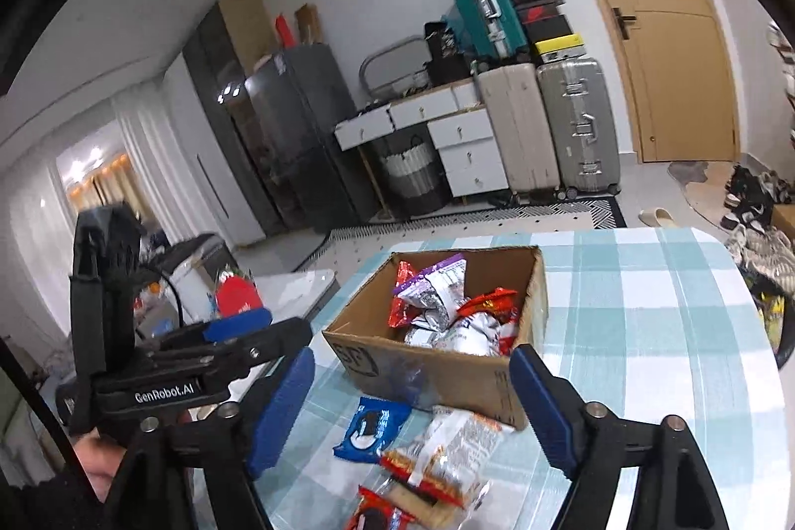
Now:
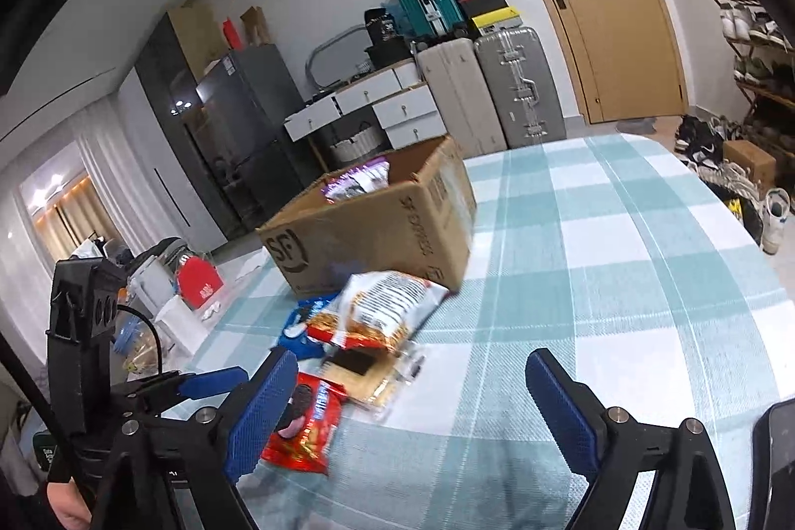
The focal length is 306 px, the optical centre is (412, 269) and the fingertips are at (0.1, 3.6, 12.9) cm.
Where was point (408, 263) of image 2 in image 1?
[484, 406]
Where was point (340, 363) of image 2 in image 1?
[410, 488]
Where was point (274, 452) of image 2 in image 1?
out of view
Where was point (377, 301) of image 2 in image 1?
[456, 457]
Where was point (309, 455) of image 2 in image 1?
out of view
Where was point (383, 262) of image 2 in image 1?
[459, 400]
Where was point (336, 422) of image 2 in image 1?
out of view
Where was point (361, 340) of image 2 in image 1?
[438, 489]
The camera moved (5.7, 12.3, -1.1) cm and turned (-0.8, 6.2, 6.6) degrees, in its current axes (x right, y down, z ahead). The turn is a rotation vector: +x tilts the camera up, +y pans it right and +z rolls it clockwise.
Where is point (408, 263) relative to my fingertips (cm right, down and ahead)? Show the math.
Same point in image 1: (484, 406)
Lens distortion: too large to triangulate
Estimated depth ~ 27.9 cm
Right of the camera = (x - centre x) * depth / focal length = (408 - 412) * 27.9 / 306 = -0.4 cm
Down from the camera = (y - centre y) * depth / focal length = (263 - 269) * 27.9 / 306 = -0.5 cm
Offset = (right, down, depth) - fingertips = (-0.4, -0.5, 27.9) - (0.1, 3.6, 12.9) = (-0.5, -4.1, 15.0) cm
Between the fingers? no
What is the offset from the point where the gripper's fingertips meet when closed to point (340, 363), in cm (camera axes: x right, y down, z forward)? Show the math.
Same point in image 1: (410, 488)
Lens distortion: too large to triangulate
Estimated depth ~ 24.9 cm
Right of the camera ~ -6.1 cm
Down from the camera ~ 8.1 cm
Offset = (right, down, depth) - fingertips = (-6.1, 8.1, 24.9) - (0.1, 3.6, 12.9) = (-6.2, 4.5, 12.0) cm
Between the fingers? no
